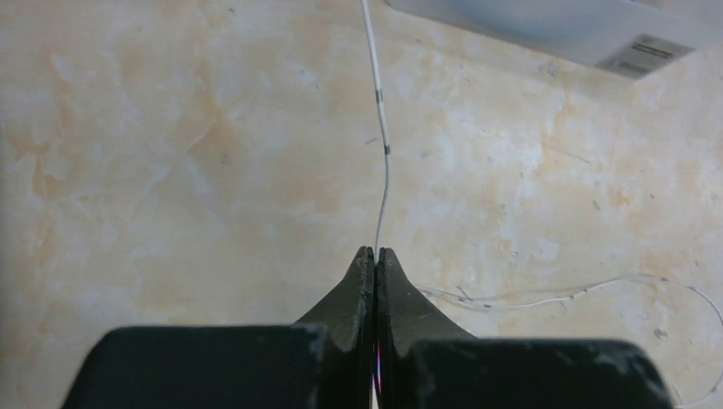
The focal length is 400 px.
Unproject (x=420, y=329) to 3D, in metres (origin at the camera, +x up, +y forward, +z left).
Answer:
(-0.024, 0.076, -0.012)

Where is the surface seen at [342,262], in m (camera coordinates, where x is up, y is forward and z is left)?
(-0.033, 0.223, 0.011)

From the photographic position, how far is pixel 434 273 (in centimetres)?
22.4

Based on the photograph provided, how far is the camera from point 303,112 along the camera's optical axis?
228 mm

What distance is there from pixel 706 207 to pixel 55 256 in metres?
0.379

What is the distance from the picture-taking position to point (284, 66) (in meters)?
0.230

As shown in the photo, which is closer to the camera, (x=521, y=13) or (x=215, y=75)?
(x=521, y=13)

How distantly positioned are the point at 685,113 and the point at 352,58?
209mm

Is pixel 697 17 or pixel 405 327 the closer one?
pixel 405 327

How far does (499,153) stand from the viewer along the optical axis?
230mm

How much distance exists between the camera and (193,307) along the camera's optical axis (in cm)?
21.8

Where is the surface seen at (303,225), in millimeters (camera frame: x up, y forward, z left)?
(-12, 223, 33)

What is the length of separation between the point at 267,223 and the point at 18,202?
13.3 centimetres

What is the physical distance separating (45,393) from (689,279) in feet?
1.214

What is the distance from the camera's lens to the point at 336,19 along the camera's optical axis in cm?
23.3

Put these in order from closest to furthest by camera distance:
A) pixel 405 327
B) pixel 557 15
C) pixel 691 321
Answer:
pixel 405 327 → pixel 557 15 → pixel 691 321

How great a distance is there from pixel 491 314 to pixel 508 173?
0.083 m

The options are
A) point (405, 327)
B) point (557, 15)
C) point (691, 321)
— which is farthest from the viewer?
point (691, 321)

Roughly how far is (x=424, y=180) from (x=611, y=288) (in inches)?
5.08

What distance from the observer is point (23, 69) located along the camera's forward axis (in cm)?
22.4

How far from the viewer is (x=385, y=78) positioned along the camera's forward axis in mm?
231

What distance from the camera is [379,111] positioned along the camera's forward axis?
9.04 inches

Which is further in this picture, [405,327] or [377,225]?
[377,225]
